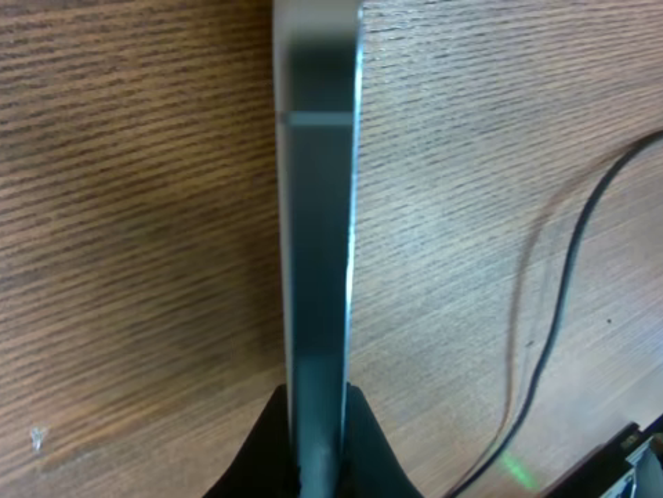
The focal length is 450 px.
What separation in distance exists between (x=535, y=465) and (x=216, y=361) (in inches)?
13.17

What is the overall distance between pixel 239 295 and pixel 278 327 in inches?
0.77

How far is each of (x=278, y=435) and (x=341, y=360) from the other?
0.02 m

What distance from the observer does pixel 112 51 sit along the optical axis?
8.2 centimetres

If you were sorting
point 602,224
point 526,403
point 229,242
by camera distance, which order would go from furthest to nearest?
point 526,403 → point 602,224 → point 229,242

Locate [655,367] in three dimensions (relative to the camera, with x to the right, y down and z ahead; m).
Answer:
(0.306, 0.112, 0.426)

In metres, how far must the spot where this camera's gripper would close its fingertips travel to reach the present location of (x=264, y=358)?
0.05

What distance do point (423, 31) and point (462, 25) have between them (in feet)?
0.04

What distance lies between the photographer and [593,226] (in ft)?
0.72

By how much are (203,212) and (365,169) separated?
0.155 feet

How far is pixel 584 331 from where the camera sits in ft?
0.92

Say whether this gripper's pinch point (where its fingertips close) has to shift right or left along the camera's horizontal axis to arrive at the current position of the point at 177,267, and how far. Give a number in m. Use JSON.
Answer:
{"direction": "left", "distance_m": 0.034}

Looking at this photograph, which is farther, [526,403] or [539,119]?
[526,403]

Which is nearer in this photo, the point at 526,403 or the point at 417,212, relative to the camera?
the point at 417,212

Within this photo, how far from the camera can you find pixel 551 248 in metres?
0.21

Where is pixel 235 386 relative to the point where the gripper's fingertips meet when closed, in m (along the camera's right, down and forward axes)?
(-0.027, 0.009, 0.044)

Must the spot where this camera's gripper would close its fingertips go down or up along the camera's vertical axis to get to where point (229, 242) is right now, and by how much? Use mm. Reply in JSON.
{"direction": "up", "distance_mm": 36}

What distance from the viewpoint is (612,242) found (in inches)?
9.54

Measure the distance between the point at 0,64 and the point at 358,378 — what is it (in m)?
0.14

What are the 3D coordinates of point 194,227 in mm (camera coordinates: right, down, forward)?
(-33, -5, 107)

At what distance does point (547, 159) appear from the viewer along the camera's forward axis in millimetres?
174

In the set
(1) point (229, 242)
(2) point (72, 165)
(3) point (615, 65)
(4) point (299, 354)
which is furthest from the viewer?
(3) point (615, 65)

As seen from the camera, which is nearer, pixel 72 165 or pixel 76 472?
pixel 72 165

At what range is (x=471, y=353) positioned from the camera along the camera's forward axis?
21.3 cm

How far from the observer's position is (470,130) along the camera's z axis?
0.471ft

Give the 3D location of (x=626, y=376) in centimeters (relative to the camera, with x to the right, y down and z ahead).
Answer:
(25.1, 10.9, 38.4)

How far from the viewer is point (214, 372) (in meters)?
0.13
